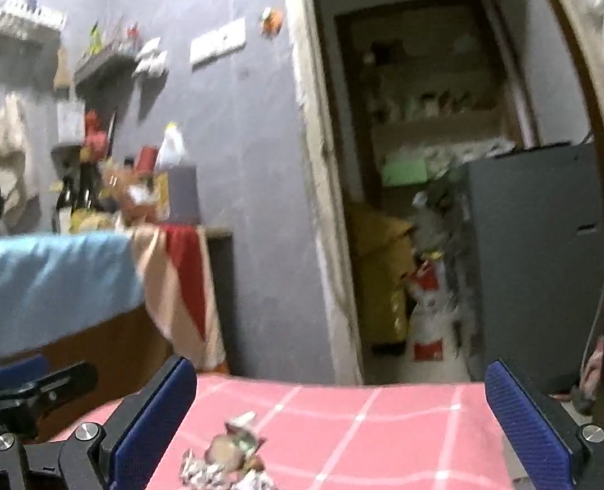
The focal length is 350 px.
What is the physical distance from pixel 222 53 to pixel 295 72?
22.7cm

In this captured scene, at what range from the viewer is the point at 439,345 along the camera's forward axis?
1493mm

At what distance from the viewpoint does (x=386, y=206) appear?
1.848 m

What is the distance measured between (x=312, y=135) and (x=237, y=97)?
0.225 metres

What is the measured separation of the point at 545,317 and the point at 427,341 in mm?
697

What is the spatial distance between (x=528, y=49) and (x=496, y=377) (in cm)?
181.1

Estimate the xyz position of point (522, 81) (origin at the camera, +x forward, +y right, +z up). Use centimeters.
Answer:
(140.6, 114.5, 89.5)

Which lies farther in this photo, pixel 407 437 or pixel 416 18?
pixel 416 18

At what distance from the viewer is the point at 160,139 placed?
0.883 meters

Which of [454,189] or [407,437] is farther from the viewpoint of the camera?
[454,189]

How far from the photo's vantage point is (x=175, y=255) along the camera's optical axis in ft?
1.981

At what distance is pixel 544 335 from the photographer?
2.856 ft

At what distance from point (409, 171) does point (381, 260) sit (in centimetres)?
51.8

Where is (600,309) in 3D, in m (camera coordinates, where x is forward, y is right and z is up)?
(0.788, 0.959, -0.204)

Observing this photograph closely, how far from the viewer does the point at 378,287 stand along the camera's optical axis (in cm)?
163.5

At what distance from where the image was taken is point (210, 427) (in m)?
0.352

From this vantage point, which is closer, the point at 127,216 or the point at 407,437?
the point at 407,437

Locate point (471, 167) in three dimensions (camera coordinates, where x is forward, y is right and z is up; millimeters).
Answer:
(921, 500, 236)

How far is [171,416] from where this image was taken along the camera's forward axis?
8.9cm

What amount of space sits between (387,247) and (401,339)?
47.0 centimetres

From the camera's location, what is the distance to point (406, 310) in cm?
162.4

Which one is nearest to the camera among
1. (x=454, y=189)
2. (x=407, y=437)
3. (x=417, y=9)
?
(x=407, y=437)

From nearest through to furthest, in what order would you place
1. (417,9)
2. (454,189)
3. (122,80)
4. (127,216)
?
(127,216), (122,80), (454,189), (417,9)
